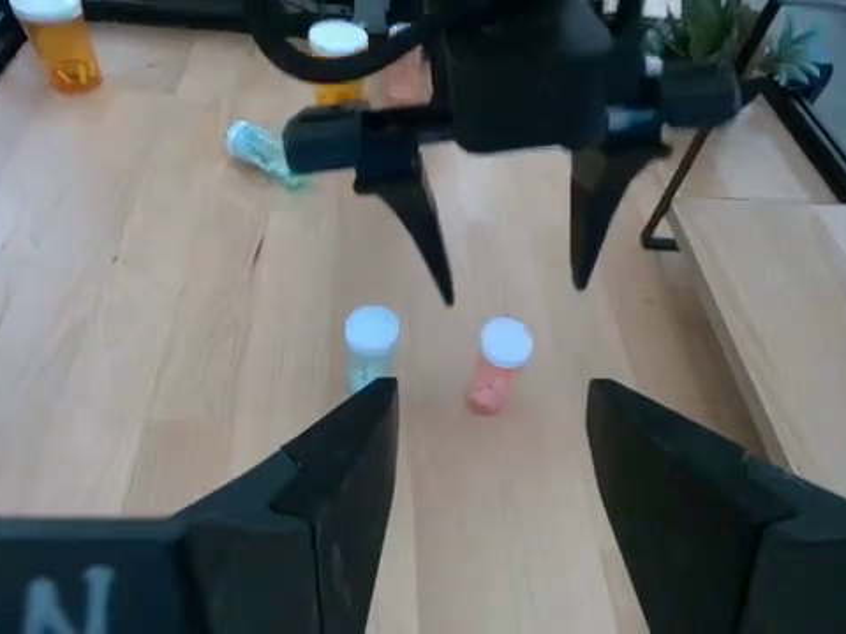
### Sideways move to line up with the small pink-bodied bottle near (506, 340), please.
right 0.9in

### Distance from the jaw tips to the small pink-bodied bottle near (506, 340) along the approach axis?
6.6in

